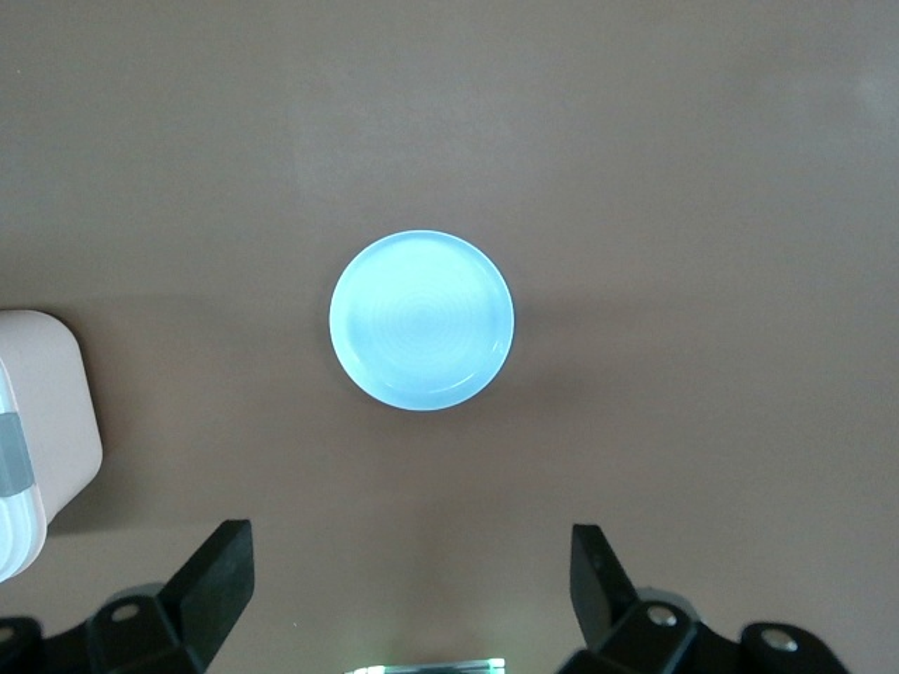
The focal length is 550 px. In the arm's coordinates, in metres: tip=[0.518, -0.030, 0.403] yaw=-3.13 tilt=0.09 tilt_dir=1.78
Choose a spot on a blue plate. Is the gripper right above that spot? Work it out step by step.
Blue plate: at (422, 322)
Going straight down, the gripper lands at: (431, 319)
Gap right in the picture ~ -0.009 m
Gap up in the picture ~ -0.003 m
Picture right, in the arm's axes = (cos(yaw), sin(yaw)) = (cos(-3.13), sin(-3.13)) = (-1.000, -0.012)
Picture up, in the arm's axes = (-sin(yaw), cos(yaw)) = (0.012, -1.000)
Move = gap right * picture right + gap up * picture up = -0.009 * (-1.000, -0.012) + (-0.003) * (0.012, -1.000) = (0.009, 0.003) m
Goal = tip + move = (0.518, -0.030) + (0.009, 0.003) = (0.527, -0.027) m
Distance to move = sqrt(0.009**2 + 0.003**2) = 0.009 m
Lined up (within 0.02 m)? 0.009 < 0.02, so yes
